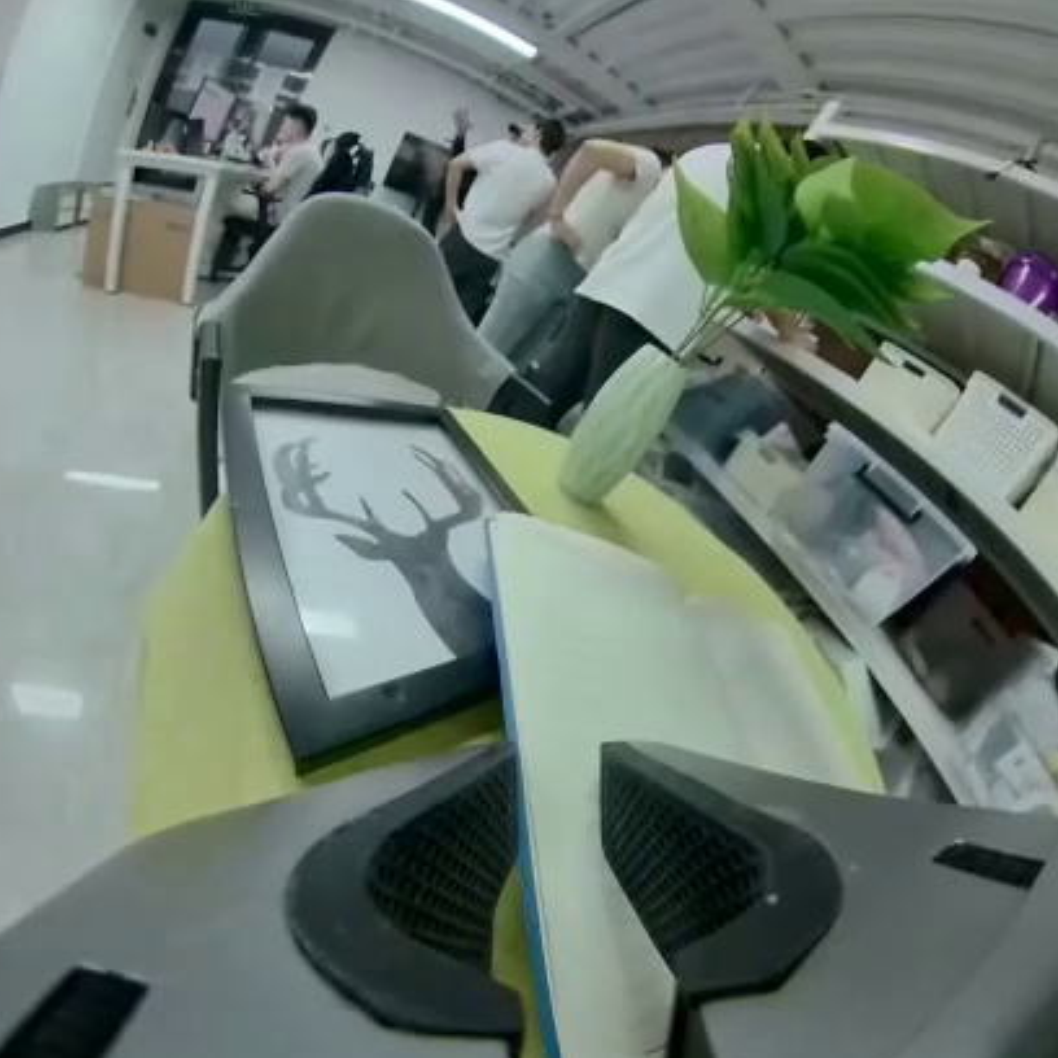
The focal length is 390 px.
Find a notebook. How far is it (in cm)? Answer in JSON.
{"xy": [605, 649], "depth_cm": 14.2}
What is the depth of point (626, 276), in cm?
81.8
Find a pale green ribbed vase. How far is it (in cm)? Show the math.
Pixel: (628, 413)
Endpoints: (574, 495), (667, 355)
Span in the image = √((667 − 574)² + (495 − 355)²) = 168 px
Real span ≈ 12.4 cm
Distance = focal length × real span ÷ span in the image = 390 × 12.4 ÷ 168 = 28.8 cm
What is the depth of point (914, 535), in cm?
69.5
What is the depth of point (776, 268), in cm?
17.0
